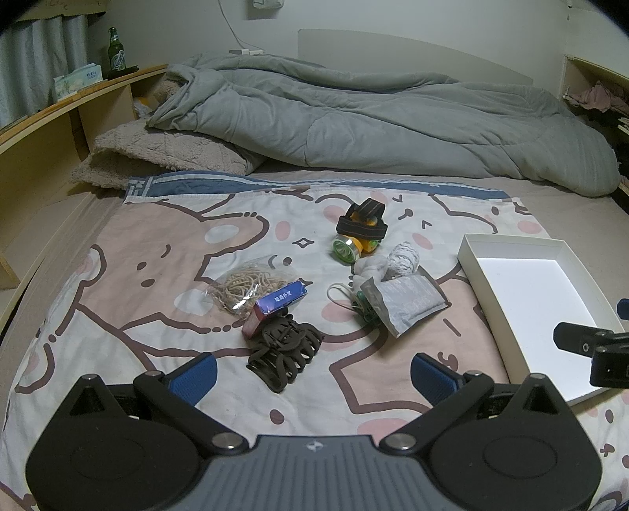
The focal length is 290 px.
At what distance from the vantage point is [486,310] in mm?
378

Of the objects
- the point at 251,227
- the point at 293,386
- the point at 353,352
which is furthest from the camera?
the point at 251,227

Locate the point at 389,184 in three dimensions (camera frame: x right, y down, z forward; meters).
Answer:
(0.178, -0.242, 0.647)

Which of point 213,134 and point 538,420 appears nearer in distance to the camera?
point 538,420

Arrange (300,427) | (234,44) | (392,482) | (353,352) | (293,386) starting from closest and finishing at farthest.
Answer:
(392,482), (300,427), (293,386), (353,352), (234,44)

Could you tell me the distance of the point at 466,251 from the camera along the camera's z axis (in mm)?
440

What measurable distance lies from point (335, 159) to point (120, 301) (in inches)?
23.36

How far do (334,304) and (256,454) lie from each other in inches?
13.84

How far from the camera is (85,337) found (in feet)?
1.052

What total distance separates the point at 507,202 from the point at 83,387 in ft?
2.637

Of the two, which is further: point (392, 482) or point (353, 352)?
point (353, 352)

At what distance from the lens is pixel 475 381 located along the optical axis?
8.6 centimetres

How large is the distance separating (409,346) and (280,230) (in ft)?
1.008

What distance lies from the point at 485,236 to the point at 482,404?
1.518 ft

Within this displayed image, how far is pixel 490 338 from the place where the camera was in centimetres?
35.8

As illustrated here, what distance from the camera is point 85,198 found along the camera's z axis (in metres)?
0.583

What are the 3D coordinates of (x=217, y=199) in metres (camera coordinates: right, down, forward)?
(-0.202, -0.185, 0.579)

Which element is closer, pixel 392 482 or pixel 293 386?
pixel 392 482

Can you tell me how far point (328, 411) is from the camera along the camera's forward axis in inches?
11.64

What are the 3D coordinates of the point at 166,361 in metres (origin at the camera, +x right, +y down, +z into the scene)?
(-0.182, 0.091, 0.323)

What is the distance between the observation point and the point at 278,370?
30.5cm

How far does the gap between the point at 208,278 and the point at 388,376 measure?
0.982 ft

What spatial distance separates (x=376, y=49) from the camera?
88.5cm
